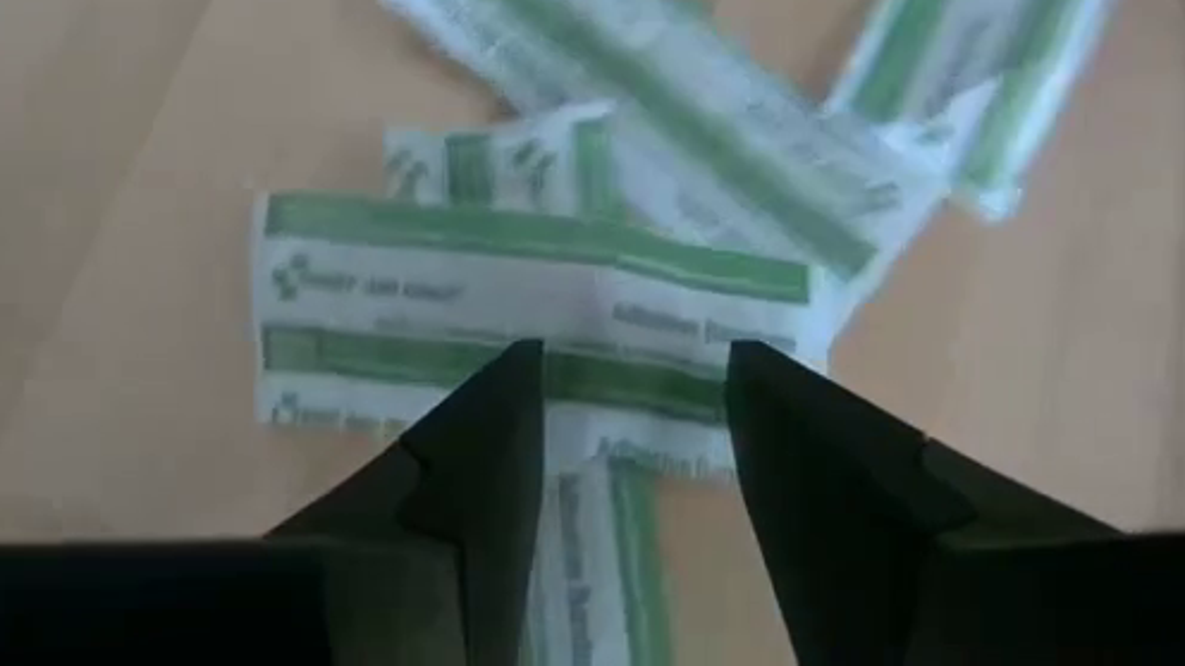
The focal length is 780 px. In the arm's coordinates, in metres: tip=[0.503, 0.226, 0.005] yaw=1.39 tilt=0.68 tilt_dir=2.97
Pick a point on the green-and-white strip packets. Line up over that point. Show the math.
Green-and-white strip packets: pixel (538, 273)
Spot straight below the gripper: (645, 369)
Error right in the picture ≈ -0.016 m
Error up in the picture ≈ 0.014 m
Picture right, in the arm's axes = (cos(yaw), sin(yaw)) = (cos(1.39), sin(1.39)) = (0.180, 0.984)
Picture up, in the arm's axes = (-sin(yaw), cos(yaw)) = (-0.984, 0.180)
Move = error right × picture right + error up × picture up = -0.016 × (0.180, 0.984) + 0.014 × (-0.984, 0.180) = (-0.017, -0.013) m
Target = tip + move = (0.503, 0.226) + (-0.017, -0.013) = (0.486, 0.213) m
Length of the move = √((-0.017)² + (-0.013)²) = 0.021 m
Lined up to begin with (within 0.02 m)? 0.021 ≥ 0.02, so no
